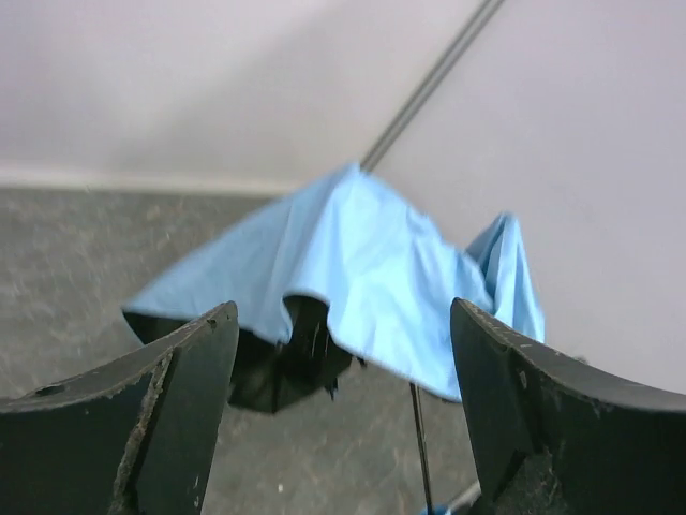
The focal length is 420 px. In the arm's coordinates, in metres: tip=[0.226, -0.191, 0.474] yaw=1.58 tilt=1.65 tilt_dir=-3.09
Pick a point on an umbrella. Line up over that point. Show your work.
Umbrella: at (364, 268)
Where the gripper would land: below the image
Gap right in the image ≈ 0.057 m
Gap up in the image ≈ 0.105 m
Image right, in the arm's axes = (cos(yaw), sin(yaw)) = (cos(1.58), sin(1.58)) = (-0.009, 1.000)
Image up, in the arm's axes = (-sin(yaw), cos(yaw)) = (-1.000, -0.009)
Move = gap right × image right + gap up × image up = 0.057 × (-0.009, 1.000) + 0.105 × (-1.000, -0.009) = (-0.106, 0.056) m
New position = tip + move = (0.226, -0.191) + (-0.106, 0.056) = (0.120, -0.135) m
Length of the move = √((-0.106)² + 0.056²) = 0.120 m
Lined up already (within 0.02 m)? 0.120 ≥ 0.02, so no
